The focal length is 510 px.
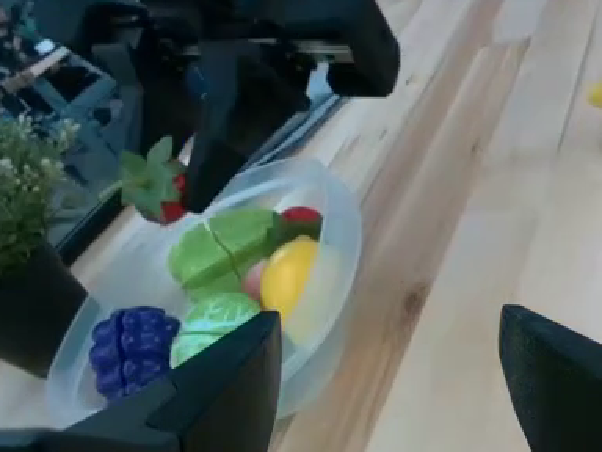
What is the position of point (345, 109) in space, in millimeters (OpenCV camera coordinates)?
(42, -108, 473)

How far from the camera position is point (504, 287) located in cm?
23.4

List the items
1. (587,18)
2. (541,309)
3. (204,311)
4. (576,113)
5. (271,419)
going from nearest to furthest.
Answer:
(271,419) < (541,309) < (204,311) < (576,113) < (587,18)

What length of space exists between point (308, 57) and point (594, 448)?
202 mm

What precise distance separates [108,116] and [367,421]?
3582 mm

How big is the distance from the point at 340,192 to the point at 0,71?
369.1 centimetres

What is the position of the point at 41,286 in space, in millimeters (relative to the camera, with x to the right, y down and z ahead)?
(-174, 41, 355)

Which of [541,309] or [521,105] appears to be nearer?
[541,309]

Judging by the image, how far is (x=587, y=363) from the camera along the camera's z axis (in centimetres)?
7.3

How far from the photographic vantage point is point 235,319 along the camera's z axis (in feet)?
0.80

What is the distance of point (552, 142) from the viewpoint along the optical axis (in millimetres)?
291

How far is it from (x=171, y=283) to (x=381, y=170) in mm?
172

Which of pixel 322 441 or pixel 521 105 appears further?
pixel 521 105

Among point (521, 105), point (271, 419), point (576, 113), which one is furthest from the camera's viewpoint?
point (521, 105)

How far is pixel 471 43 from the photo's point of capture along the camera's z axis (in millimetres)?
444

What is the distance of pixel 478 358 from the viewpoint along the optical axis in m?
0.21

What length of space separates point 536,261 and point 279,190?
0.16 meters

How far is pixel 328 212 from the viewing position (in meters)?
0.27

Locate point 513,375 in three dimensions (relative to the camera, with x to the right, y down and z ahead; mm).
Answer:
(41, 29, 94)

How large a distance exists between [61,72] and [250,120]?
355.7cm

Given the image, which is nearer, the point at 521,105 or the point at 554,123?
the point at 554,123

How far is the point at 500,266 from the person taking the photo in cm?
24.5

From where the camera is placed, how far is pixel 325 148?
1.432 ft
